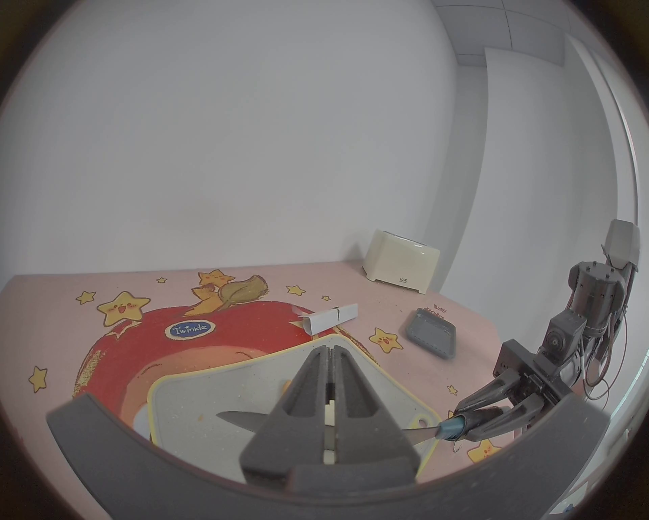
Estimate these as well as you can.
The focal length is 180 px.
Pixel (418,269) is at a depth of 52.5 cm.
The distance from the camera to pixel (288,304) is 30.8 cm.
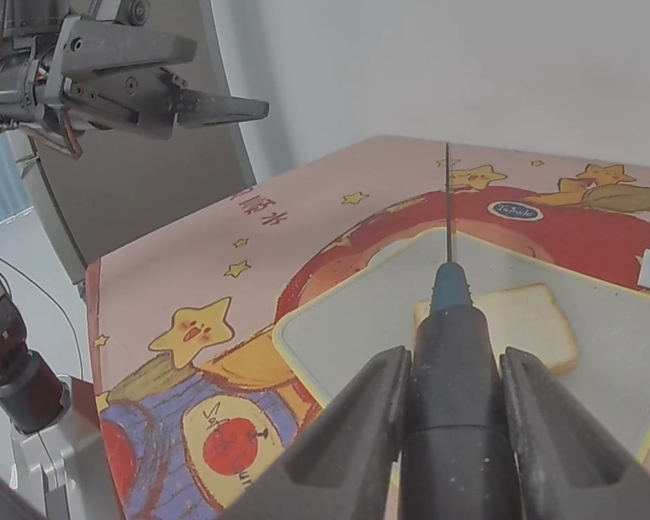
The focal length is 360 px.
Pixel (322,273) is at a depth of 35.9 cm.
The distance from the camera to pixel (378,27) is 59.5 cm.
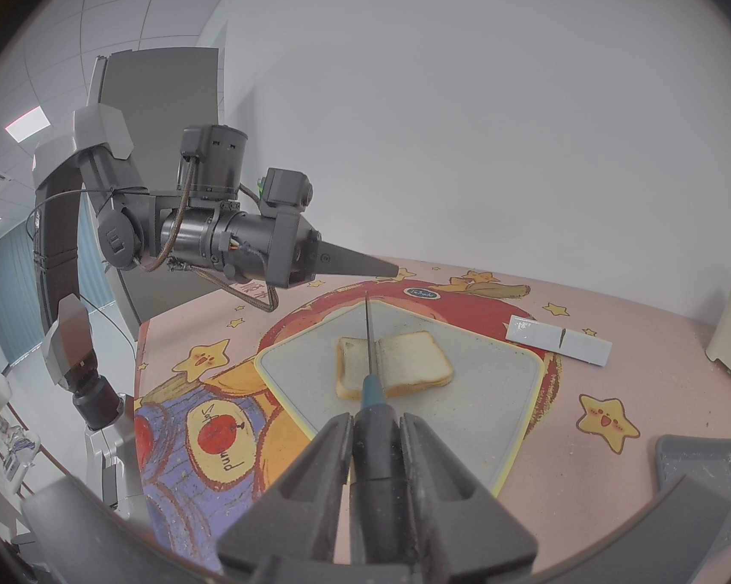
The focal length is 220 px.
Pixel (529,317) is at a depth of 25.3 cm.
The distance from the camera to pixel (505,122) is 31.2 cm.
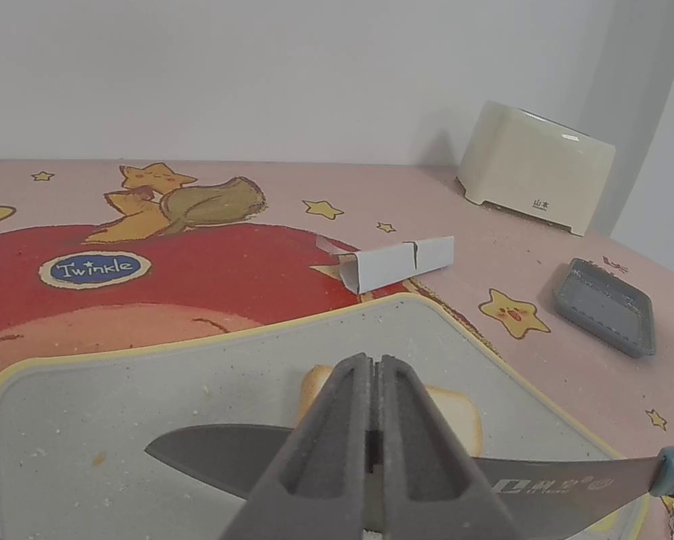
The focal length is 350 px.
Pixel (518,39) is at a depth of 57.4 cm.
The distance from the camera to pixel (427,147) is 59.7 cm.
